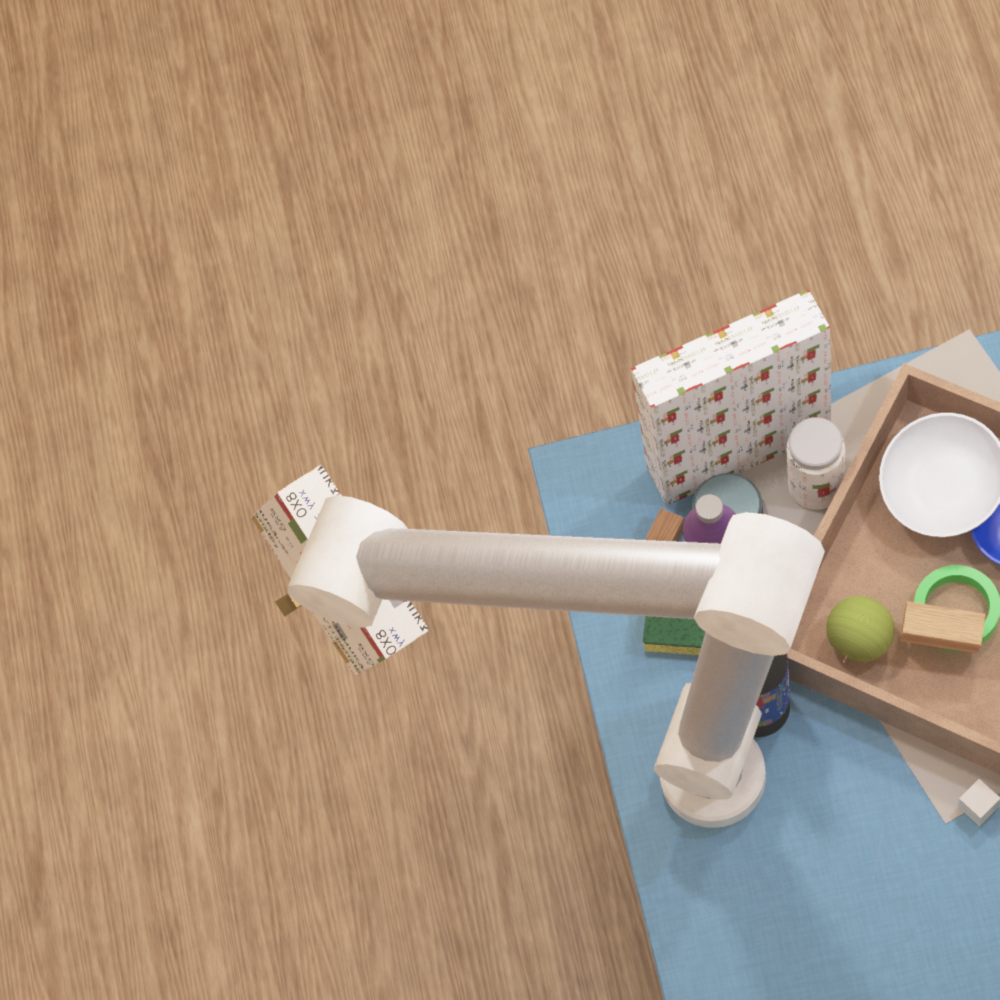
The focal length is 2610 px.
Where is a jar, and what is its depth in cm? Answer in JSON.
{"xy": [815, 462], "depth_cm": 305.3}
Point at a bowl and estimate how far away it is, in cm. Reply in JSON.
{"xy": [942, 475], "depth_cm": 312.1}
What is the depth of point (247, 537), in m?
4.01
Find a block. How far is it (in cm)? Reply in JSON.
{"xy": [942, 627], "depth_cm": 300.9}
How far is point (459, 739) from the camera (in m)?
3.83
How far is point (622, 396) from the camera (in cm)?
402.6
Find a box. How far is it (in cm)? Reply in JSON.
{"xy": [733, 395], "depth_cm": 300.2}
